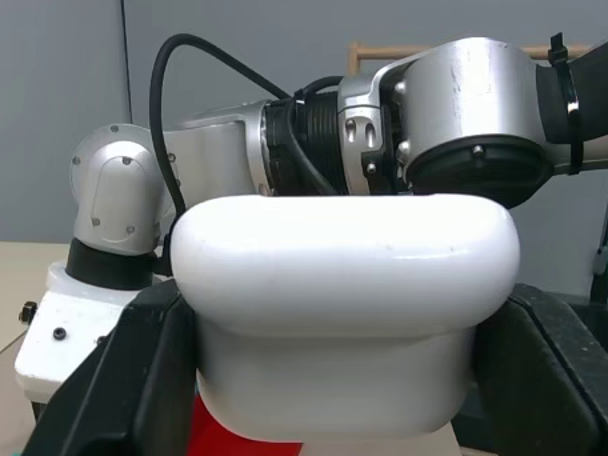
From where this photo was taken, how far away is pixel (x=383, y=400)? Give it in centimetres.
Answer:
The camera is 8.8 centimetres from pixel (x=383, y=400).
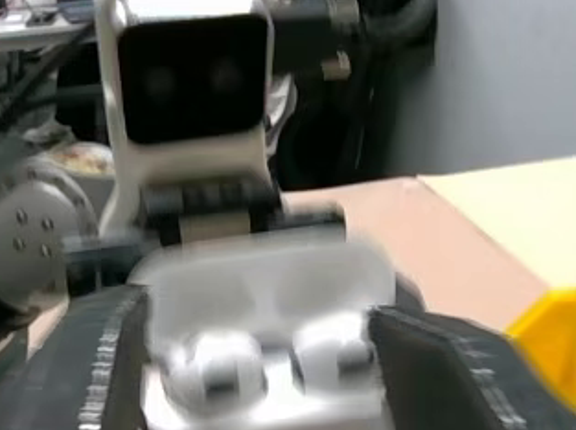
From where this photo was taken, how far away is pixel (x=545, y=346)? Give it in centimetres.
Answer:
The camera is 39.8 centimetres from pixel (x=545, y=346).
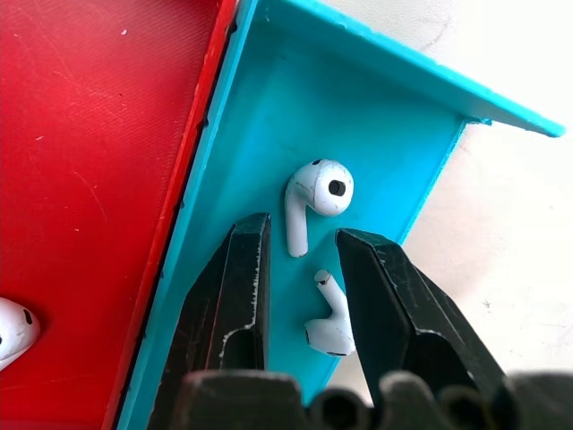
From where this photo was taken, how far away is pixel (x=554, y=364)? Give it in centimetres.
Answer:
The camera is 15.6 centimetres from pixel (x=554, y=364).
